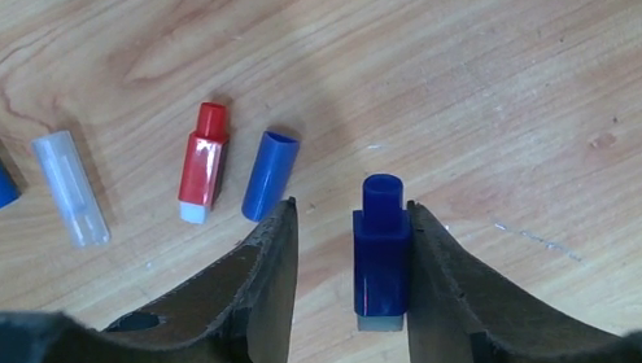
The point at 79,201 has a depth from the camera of 8 inches.
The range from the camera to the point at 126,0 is 7 inches.
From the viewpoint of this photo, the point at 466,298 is 3 inches away.
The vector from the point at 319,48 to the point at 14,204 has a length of 5 inches.
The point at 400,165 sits 8 inches from the camera.
